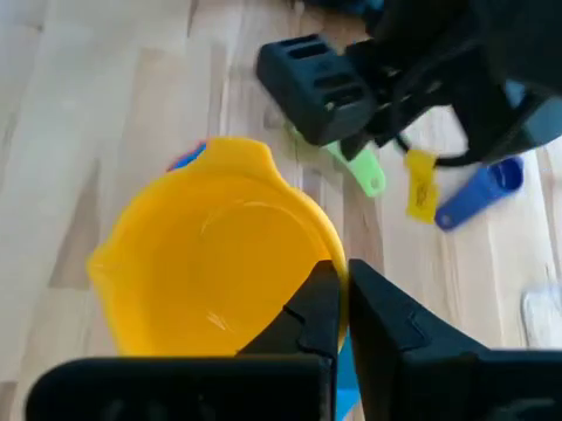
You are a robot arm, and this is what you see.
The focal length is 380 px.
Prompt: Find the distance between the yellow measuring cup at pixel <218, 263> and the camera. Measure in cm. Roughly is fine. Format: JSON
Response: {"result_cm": 13}

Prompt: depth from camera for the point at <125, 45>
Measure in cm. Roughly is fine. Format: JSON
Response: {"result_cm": 40}

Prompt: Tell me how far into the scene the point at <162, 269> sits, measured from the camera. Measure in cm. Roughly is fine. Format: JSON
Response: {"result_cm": 12}

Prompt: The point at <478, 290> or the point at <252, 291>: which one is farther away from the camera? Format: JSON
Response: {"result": "point at <478, 290>"}

